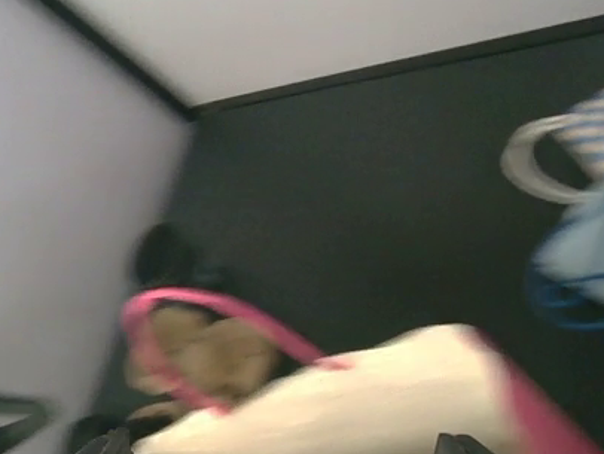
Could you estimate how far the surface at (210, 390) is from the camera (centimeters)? 65.1cm
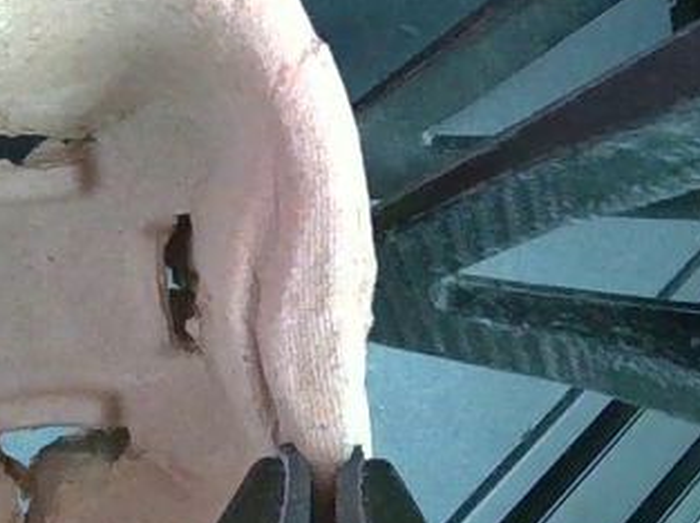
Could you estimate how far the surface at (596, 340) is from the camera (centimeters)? 11.0cm
